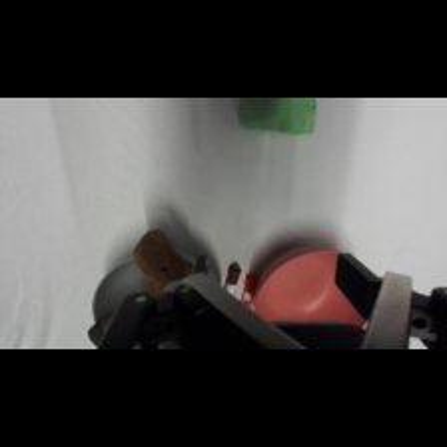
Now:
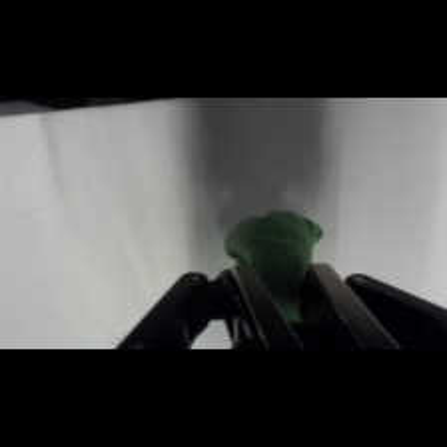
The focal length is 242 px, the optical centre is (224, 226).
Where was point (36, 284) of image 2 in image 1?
[88, 129]
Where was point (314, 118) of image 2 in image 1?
out of view
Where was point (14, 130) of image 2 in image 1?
out of view
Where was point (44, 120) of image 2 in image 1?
out of view
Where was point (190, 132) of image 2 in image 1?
out of view
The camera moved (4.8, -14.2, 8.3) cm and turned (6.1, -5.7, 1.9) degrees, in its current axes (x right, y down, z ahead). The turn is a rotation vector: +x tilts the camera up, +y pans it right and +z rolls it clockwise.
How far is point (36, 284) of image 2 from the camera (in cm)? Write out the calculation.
Same point in image 1: (88, 129)
Lens distortion: small
With the camera's turn undone = (88, 129) rotated by (-6.1, 5.7, -1.9) degrees = (120, 165)
Shift in y = 165 - 284 = -119 px
Pixels from centre = 165 - 226 = -61 px
Depth = (focal length * move down - pixels from centre * move ahead) / shift = (242 * (-14.2) - (-61) * 8.3) / (-119) = (-3436.4 - (-506.3)) / (-119) = -2930.1 / (-119) = 24.6 cm
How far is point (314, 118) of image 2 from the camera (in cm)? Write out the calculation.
Same point in image 1: out of view, so can't triangulate
Depth ≈ 20.5 cm
